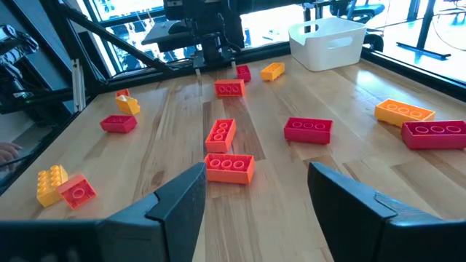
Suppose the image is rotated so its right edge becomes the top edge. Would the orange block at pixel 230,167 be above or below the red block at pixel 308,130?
below
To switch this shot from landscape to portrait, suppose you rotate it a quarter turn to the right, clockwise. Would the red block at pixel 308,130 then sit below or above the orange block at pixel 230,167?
below
